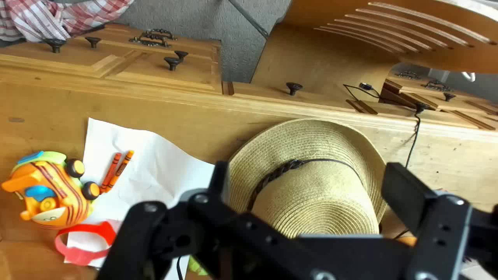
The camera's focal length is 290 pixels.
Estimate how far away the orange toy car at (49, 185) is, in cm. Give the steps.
Real size ≈ 11.6 cm
Endpoints: (28, 155), (75, 224)
Size in pixels = sqrt((75 - 28)^2 + (224 - 155)^2) = 83 px
Distance = focal length * real size / size in pixels = 290 * 11.6 / 83 = 40.5 cm
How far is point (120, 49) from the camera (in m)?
0.562
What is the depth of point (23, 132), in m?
0.401
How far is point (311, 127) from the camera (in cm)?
44.0
